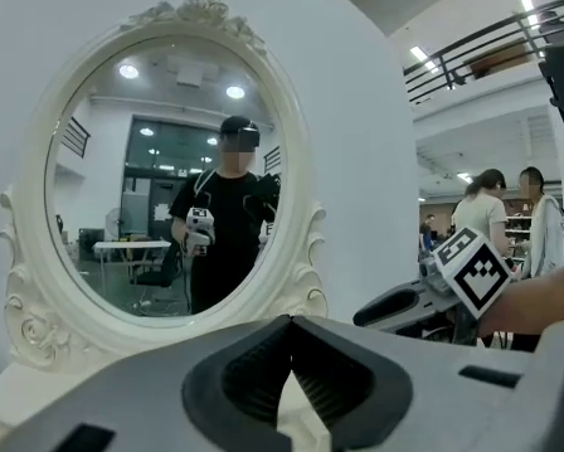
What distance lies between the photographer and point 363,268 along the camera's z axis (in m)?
0.51

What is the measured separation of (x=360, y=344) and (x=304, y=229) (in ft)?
1.00

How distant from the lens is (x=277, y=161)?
375 mm

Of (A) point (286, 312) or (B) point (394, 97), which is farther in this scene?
(B) point (394, 97)

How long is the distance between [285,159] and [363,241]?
12.31 inches

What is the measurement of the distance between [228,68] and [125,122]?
0.24 meters

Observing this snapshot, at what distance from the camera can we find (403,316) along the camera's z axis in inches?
7.29

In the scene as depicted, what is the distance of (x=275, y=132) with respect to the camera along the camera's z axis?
0.37m

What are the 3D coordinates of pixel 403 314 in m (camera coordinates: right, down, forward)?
(0.142, 0.104, 0.189)

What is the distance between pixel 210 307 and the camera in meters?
0.33

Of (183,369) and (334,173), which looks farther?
(334,173)

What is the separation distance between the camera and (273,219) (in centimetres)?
37.1

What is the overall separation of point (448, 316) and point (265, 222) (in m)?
0.32

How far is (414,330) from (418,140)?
318.0 centimetres

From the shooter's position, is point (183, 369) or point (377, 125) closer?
point (183, 369)

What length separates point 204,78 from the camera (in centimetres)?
33.0

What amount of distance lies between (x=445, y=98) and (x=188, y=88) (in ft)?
10.08

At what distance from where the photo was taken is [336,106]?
18.06 inches

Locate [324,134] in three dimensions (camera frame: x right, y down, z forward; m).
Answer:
(0.105, -0.230, 0.441)

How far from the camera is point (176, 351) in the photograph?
0.06 m

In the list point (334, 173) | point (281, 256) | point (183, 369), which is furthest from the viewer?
point (334, 173)

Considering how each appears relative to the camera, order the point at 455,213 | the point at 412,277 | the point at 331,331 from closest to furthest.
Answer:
the point at 331,331 < the point at 412,277 < the point at 455,213

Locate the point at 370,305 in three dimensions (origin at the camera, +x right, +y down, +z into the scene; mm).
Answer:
(131, 118, 254)
